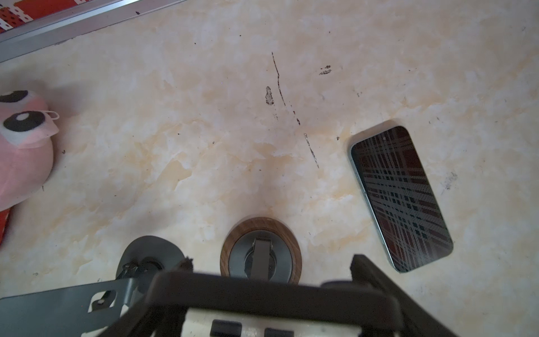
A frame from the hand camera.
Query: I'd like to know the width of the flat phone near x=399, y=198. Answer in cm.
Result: 7.3 cm
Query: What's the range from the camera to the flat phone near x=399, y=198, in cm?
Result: 21.2 cm
